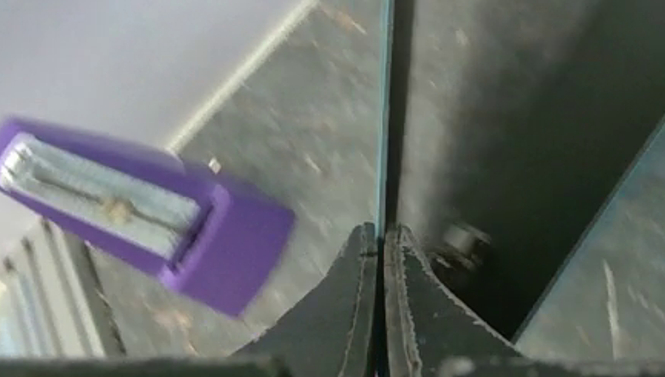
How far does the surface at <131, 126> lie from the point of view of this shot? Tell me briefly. The surface at <131, 126> sits about 66.5 cm away.
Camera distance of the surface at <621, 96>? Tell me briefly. Close to 39.7 cm.
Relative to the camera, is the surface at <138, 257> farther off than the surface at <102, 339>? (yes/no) No.
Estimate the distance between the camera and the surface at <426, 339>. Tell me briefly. Around 8.3 cm.
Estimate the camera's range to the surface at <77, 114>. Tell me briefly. It's 63.0 cm away.
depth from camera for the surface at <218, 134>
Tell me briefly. Roughly 60.2 cm.
